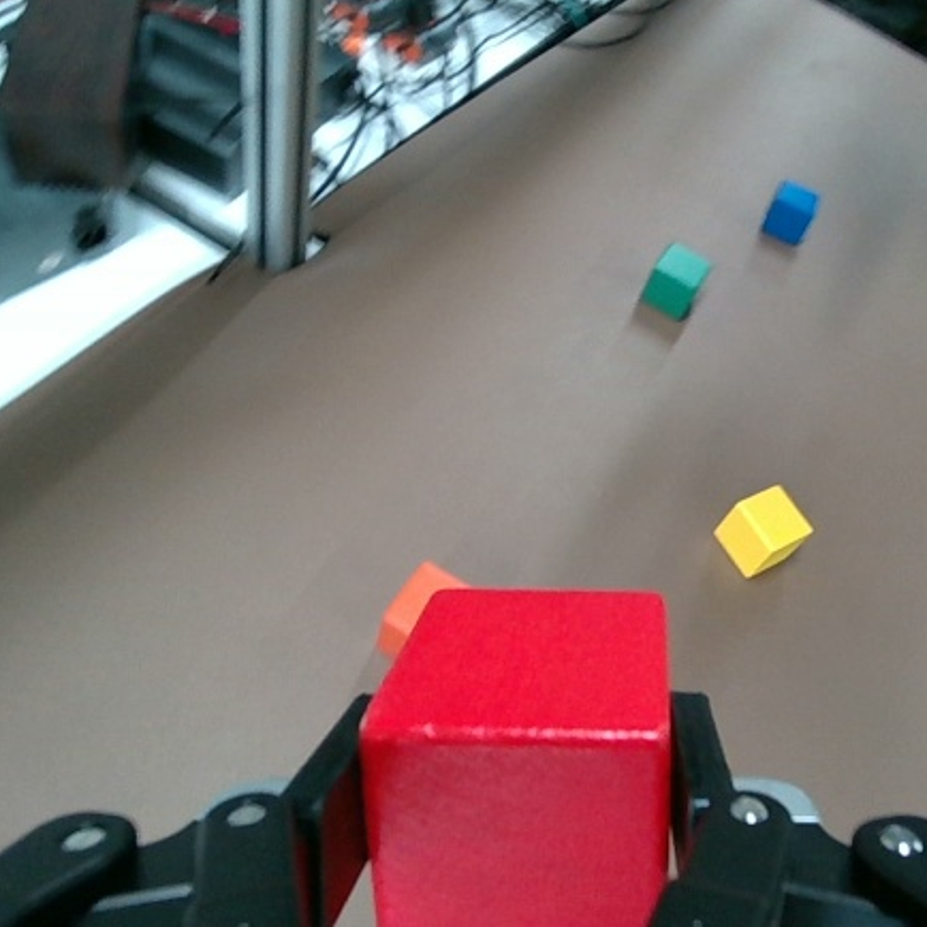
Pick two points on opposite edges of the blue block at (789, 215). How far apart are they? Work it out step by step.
Real size ≈ 6.4 cm
Endpoints: (778, 239), (802, 189)
Size in pixels = √((802 − 778)² + (239 − 189)²) = 55 px
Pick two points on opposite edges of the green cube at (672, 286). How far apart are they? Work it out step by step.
Real size ≈ 6.7 cm
Endpoints: (661, 310), (691, 251)
Size in pixels = √((691 − 661)² + (310 − 251)²) = 66 px
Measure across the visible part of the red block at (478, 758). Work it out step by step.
Real size ≈ 4.8 cm
Endpoints: (362, 758), (669, 758)
Size in pixels = 669 − 362 = 307 px
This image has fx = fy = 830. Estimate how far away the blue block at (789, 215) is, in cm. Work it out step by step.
Distance = focal length × real size / size in pixels = 830 × 6.4 / 55 = 96.6 cm
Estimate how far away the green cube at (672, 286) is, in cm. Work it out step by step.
Distance = focal length × real size / size in pixels = 830 × 6.7 / 66 = 84.3 cm
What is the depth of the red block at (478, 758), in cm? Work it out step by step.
Distance = focal length × real size / size in pixels = 830 × 4.8 / 307 = 13.0 cm
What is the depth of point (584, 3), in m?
1.211
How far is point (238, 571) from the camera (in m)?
0.563
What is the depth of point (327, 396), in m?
0.669
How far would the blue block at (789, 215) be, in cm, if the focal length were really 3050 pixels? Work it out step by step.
Distance = focal length × real size / size in pixels = 3050 × 6.4 / 55 = 354.9 cm
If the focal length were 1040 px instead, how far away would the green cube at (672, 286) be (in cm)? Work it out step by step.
Distance = focal length × real size / size in pixels = 1040 × 6.7 / 66 = 105.6 cm
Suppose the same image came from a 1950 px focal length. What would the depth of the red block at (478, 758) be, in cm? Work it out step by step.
Distance = focal length × real size / size in pixels = 1950 × 4.8 / 307 = 30.5 cm
